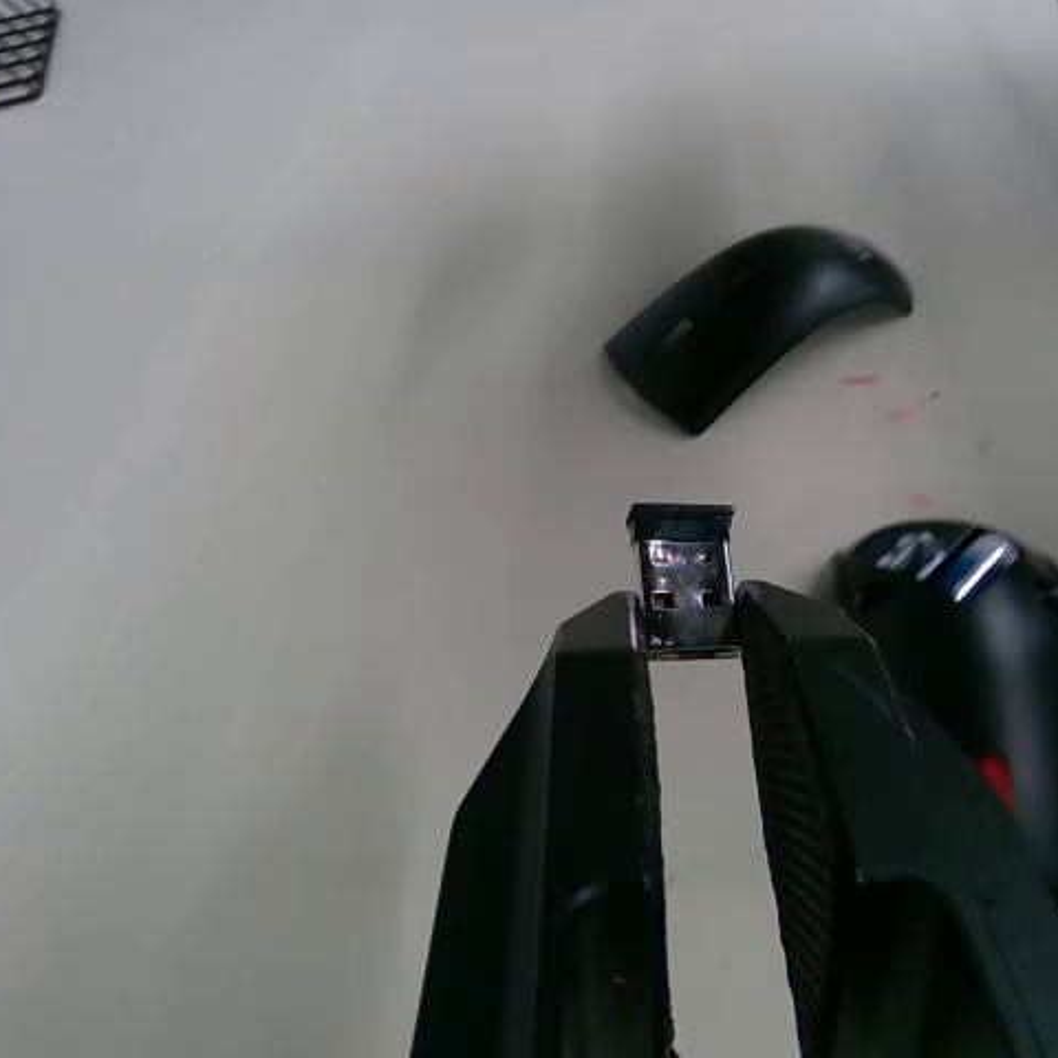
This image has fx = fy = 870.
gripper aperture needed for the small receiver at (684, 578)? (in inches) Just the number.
0.4
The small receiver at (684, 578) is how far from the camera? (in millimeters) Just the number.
101
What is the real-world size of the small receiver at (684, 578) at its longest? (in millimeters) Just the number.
18
